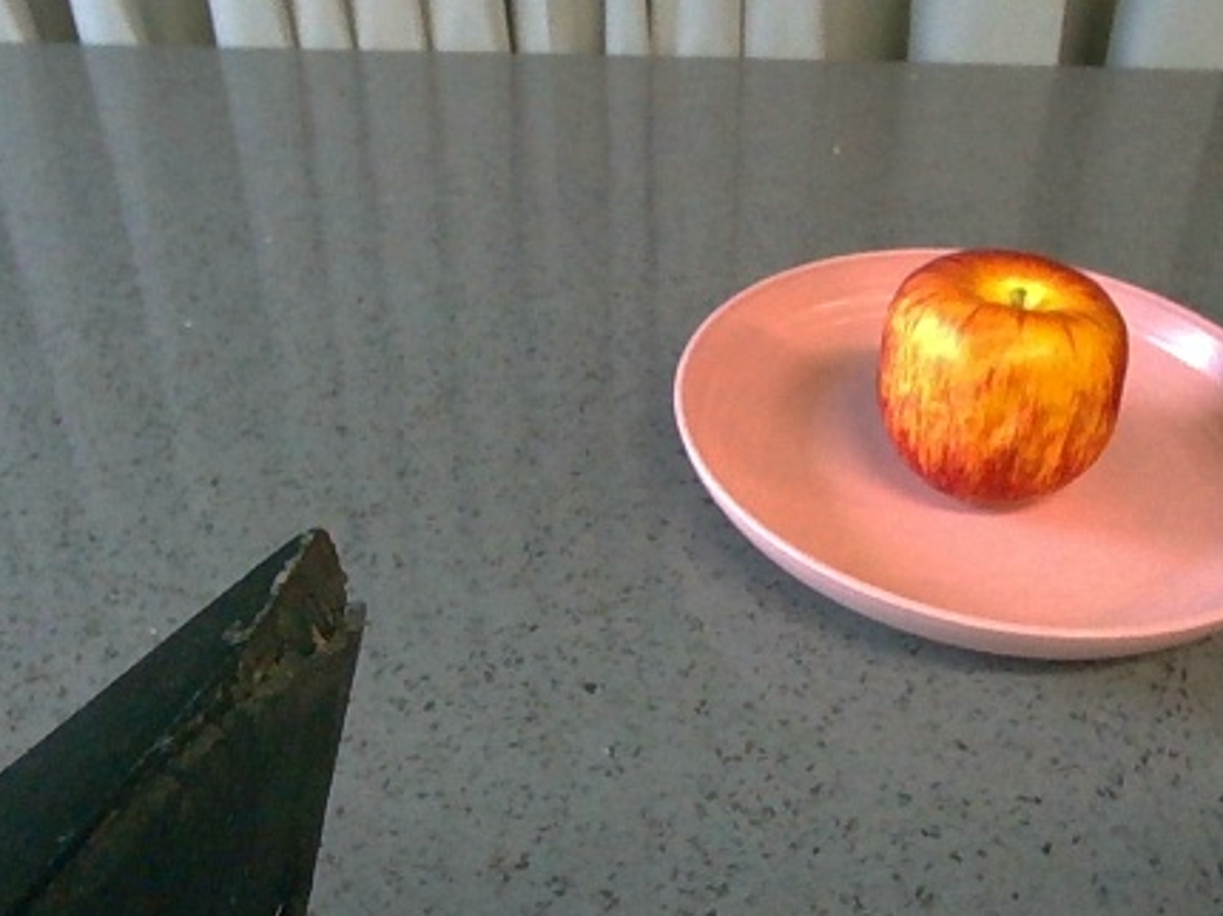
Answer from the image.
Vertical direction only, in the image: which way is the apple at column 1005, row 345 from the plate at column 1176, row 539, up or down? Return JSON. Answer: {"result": "up"}
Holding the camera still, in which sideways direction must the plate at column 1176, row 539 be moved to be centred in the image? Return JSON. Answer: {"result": "left"}
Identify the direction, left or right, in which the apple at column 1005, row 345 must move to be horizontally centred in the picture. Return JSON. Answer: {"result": "left"}
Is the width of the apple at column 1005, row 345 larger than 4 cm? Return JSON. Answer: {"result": true}
